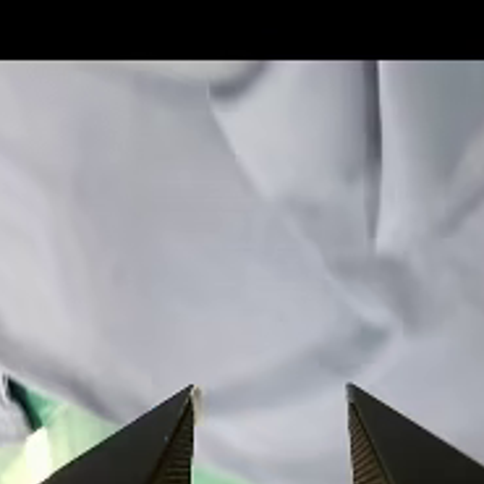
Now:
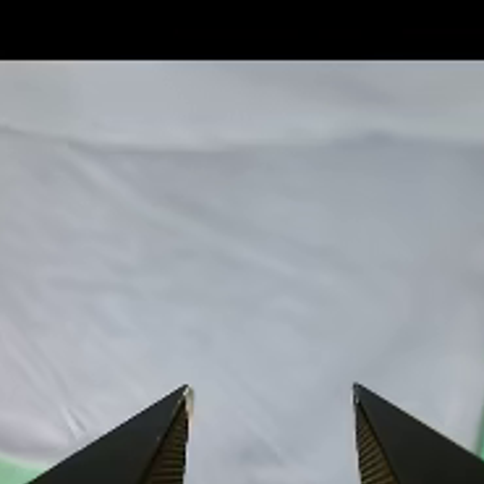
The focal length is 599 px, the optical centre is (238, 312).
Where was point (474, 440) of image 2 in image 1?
out of view
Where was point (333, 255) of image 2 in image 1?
[461, 321]
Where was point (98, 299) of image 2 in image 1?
[214, 343]
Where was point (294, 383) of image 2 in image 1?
hidden
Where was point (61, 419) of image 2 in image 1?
hidden
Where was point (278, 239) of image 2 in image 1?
[401, 300]
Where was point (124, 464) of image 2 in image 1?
on the gripper
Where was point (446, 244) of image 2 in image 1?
out of view
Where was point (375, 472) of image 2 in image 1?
on the gripper
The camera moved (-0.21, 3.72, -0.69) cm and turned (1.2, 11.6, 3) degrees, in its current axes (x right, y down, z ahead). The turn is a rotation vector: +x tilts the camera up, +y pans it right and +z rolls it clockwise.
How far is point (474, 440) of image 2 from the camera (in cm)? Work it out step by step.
In image 1: out of view, so can't triangulate
Depth by eye ≈ 33.2 cm
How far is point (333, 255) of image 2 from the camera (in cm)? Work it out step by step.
In image 1: (461, 321)
Lens distortion: small
Corrected for the turn = (461, 321) rotated by (-1.2, -11.6, -3) degrees = (332, 325)
Shift in y = 325 - 255 = 70 px
Pixels from centre = 325 - 312 = 13 px
Depth = (focal length * move down - pixels from centre * move ahead) / shift = (599 * 3.72 - 13 * (-0.69)) / 70 = (2228.28 - (-8.97)) / 70 = 2237.25 / 70 = 32.0 cm
